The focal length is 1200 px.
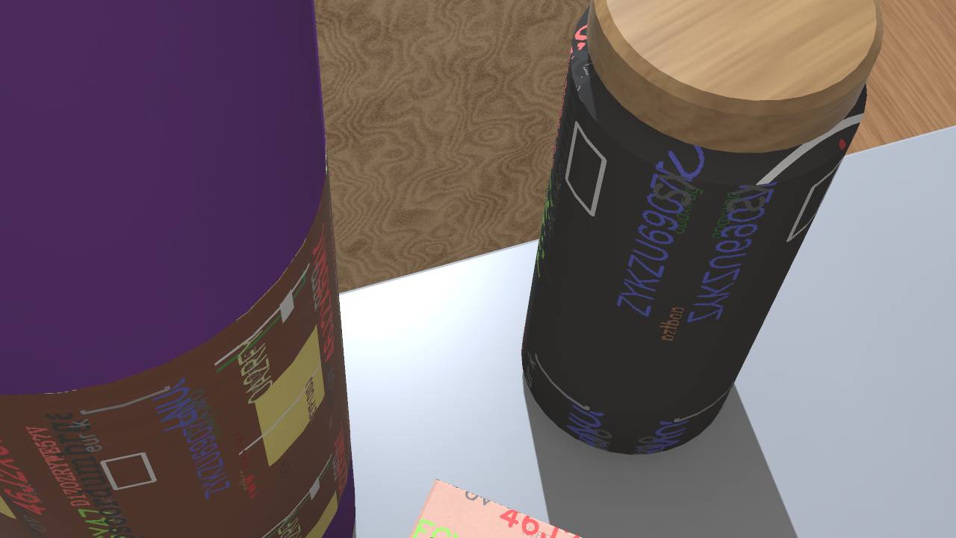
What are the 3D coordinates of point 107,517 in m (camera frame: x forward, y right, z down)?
(0.221, -0.068, 0.045)

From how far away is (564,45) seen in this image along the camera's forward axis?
2.893 feet

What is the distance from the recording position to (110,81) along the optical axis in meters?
0.14

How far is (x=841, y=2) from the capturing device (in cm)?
23.9

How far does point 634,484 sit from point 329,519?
9.7cm

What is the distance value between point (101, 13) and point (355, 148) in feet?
2.53

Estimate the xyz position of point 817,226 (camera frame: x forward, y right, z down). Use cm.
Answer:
(39.9, 11.2, -1.4)

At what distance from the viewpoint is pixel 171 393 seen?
7.53 inches

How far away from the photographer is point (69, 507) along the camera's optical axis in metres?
0.22

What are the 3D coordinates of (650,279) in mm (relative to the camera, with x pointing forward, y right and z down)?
(270, 39, 2)

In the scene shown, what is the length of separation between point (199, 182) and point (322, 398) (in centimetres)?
9.3

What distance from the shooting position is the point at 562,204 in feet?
0.91

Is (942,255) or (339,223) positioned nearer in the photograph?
(942,255)

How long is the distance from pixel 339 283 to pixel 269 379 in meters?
0.83

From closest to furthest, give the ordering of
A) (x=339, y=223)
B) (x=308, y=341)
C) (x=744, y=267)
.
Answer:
(x=308, y=341) < (x=744, y=267) < (x=339, y=223)

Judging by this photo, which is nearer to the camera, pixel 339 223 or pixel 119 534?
pixel 119 534

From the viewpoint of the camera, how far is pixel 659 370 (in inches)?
11.88

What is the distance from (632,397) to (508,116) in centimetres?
63.1

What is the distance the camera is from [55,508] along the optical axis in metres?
0.22

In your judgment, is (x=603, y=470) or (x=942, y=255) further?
(x=942, y=255)

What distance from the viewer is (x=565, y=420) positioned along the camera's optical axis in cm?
34.1

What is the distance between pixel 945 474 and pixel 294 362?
0.22m

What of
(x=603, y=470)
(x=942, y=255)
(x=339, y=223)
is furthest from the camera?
(x=339, y=223)
